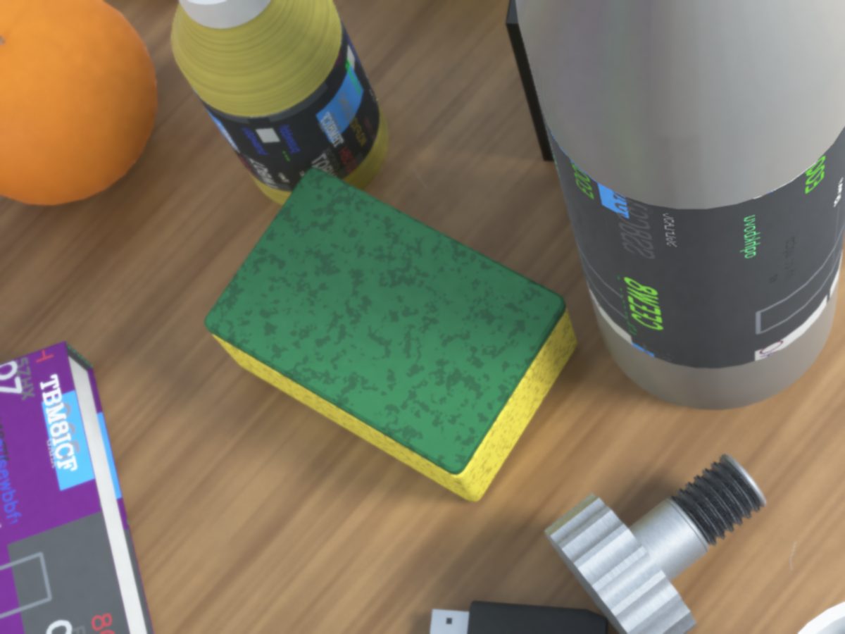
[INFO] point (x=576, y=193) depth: 15.5 inches.
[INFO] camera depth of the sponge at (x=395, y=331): 19.3 inches.
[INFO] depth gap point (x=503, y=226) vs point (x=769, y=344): 3.3 inches.
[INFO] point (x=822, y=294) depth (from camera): 17.7 inches.
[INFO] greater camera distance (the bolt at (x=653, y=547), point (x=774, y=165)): The bolt at (x=653, y=547).
